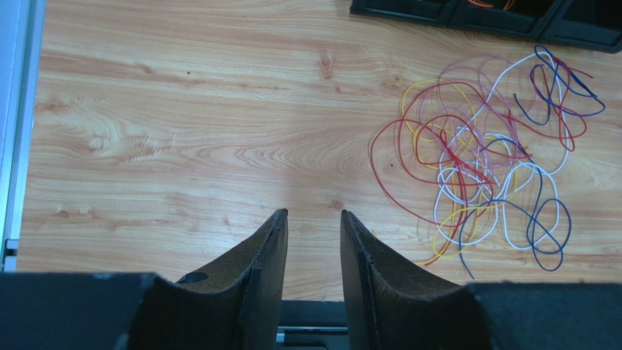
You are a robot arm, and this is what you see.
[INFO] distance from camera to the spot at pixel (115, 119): 36 cm.
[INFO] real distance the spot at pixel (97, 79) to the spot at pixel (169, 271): 23 cm.
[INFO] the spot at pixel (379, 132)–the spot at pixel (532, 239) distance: 25 cm.
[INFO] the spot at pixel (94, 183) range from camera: 35 cm.
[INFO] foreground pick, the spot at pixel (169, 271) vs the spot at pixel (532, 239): The spot at pixel (169, 271).
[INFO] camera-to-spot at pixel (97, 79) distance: 36 cm.
